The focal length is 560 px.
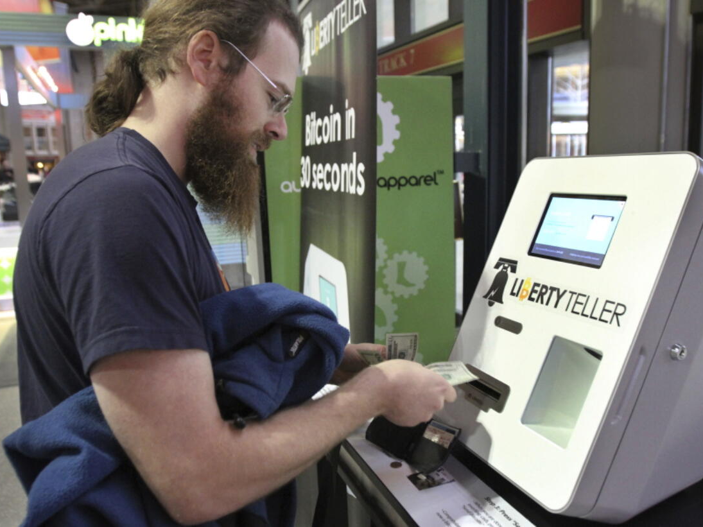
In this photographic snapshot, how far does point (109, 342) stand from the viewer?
0.64 metres

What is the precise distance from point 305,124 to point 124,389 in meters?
1.39

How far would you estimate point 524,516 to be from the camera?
865mm

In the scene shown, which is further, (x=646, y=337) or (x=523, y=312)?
(x=523, y=312)

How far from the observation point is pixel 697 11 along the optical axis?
243 centimetres

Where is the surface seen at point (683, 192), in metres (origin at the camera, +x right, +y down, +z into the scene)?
(0.47, -0.10, 0.78)

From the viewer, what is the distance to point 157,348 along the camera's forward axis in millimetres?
651

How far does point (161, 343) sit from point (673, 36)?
2774mm

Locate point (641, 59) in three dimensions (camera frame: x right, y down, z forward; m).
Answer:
(1.37, -0.96, 2.60)

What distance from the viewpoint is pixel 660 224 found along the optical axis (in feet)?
2.61

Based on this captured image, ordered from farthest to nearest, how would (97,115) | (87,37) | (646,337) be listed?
1. (87,37)
2. (97,115)
3. (646,337)

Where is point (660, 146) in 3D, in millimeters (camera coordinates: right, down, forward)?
(1466, -558, 2618)

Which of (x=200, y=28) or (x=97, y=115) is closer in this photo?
(x=200, y=28)

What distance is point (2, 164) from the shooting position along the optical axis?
8607mm

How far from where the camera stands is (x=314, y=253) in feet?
6.15

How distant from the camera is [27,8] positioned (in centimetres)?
871

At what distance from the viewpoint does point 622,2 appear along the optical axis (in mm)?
2587

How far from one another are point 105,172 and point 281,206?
174 cm

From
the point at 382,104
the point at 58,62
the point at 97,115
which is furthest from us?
the point at 58,62

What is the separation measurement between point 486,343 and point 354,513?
0.46 metres

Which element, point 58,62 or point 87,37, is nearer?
point 87,37

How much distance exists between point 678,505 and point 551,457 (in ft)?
0.79

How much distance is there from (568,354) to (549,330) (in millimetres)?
88
